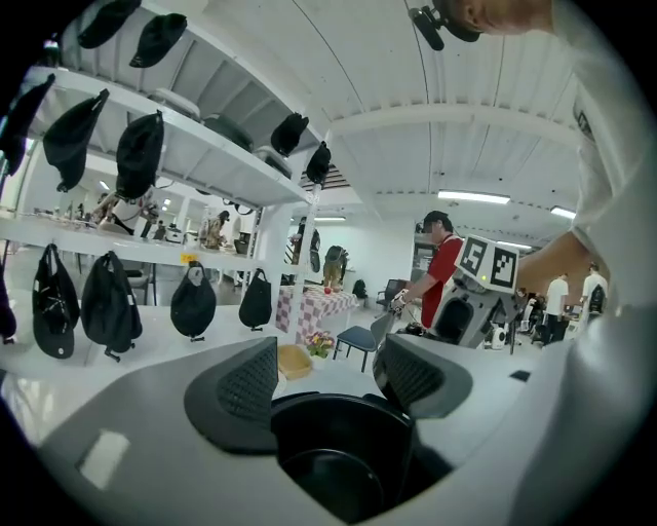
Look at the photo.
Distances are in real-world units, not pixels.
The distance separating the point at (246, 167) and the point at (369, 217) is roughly four hundred forty-five centimetres.
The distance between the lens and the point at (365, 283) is four hundred thirty-nine centimetres.
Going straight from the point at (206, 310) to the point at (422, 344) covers fifty-seven centimetres.
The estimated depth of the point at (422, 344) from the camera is six centimetres.
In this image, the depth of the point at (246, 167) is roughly fifty-six centimetres.
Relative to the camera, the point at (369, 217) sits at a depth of four hundred sixty-three centimetres.
